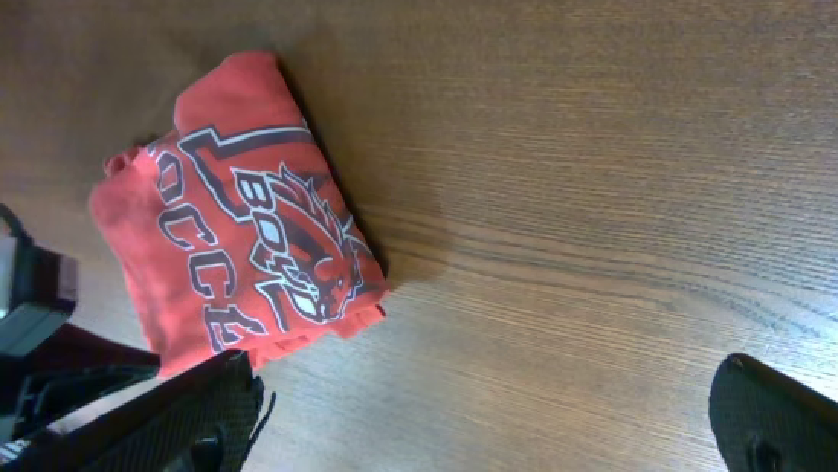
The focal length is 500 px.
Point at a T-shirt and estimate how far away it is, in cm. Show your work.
Position in the image: (219, 210)
Endpoints: (175, 130), (286, 353)
Size in pixels = √((286 - 175)² + (353 - 130)²) = 249 px
Physical size ≈ 15.3 cm
Distance = focal length × physical size / size in pixels = 500 × 15.3 / 249 = 30.7 cm
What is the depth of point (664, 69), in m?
0.218
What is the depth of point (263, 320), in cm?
30.1
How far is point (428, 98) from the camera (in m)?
0.270
